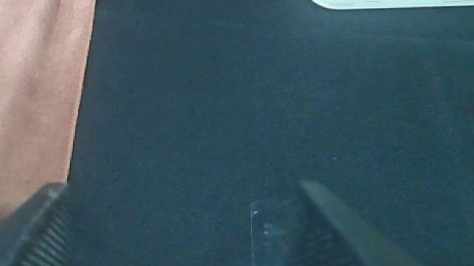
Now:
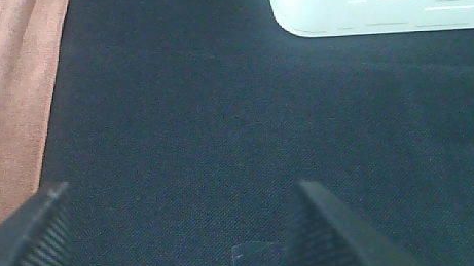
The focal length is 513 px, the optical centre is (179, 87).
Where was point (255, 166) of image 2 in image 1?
[276, 131]
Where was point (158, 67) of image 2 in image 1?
[188, 34]
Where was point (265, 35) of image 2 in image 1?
[293, 6]
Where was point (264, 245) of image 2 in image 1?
[281, 203]
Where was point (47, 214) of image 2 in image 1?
on the gripper
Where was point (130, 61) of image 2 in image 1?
[160, 27]
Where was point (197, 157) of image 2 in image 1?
[222, 120]
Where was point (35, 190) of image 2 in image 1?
[70, 144]
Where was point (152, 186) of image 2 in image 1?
[178, 145]
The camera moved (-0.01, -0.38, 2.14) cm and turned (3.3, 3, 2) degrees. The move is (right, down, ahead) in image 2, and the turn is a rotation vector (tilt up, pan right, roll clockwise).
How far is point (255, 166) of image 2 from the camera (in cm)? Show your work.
Same point in image 1: (276, 131)
Lens distortion: small
Without the rotation = (276, 131) rotated by (-3.3, -3, -2) degrees = (251, 157)
Shift in y = 157 − 166 = -9 px, too small to triangulate
Depth by eye ≈ 36.9 cm
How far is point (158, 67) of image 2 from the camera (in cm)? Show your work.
Same point in image 1: (188, 34)
Lens distortion: small
Without the rotation = (188, 34) rotated by (-3.3, -3, -2) degrees = (160, 64)
Shift in y = 64 − 67 = -3 px, too small to triangulate
Depth by eye ≈ 42.4 cm
